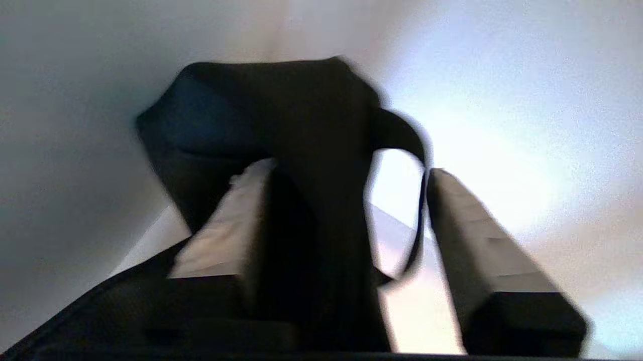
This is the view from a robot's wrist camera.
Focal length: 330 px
pixel (x=530, y=186) depth estimate (millimeters) ... 416
line length pixel (x=524, y=215) to pixel (x=530, y=186) (millimeters) ... 50
closer to viewer pixel (x=524, y=215) vs pixel (x=368, y=54) ... pixel (x=368, y=54)
camera depth of pixel (x=530, y=163) (millimeters) ... 398
range to pixel (x=491, y=102) (millimeters) ... 369
distance from pixel (x=497, y=75) to pixel (x=473, y=61) (millimeters) ... 31
pixel (x=491, y=102)–pixel (x=530, y=163) distance (millimeters) ... 97
